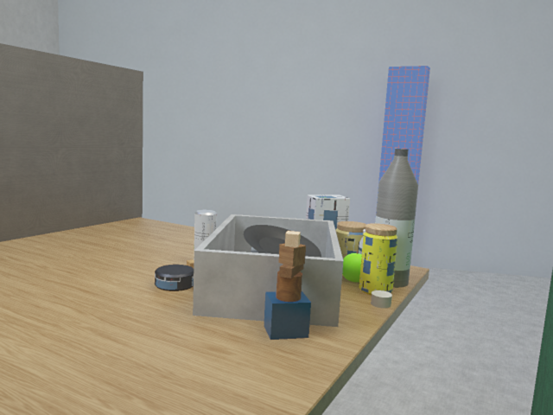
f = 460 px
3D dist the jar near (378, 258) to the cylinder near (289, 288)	29 cm
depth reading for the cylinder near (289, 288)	74 cm
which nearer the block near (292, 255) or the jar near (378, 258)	the block
